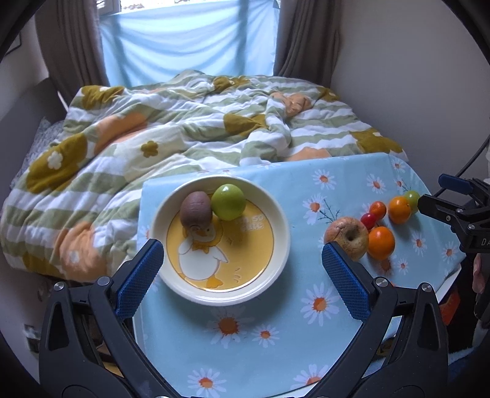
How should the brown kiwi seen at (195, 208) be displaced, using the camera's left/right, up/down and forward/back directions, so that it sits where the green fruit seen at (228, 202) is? Right by 5 cm, then up by 1 cm, then forward by 0 cm.
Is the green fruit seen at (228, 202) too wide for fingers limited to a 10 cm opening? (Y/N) N.
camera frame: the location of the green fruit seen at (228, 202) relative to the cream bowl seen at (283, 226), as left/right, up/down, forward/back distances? Left by 8 cm, then up by 4 cm, then forward by 0 cm.
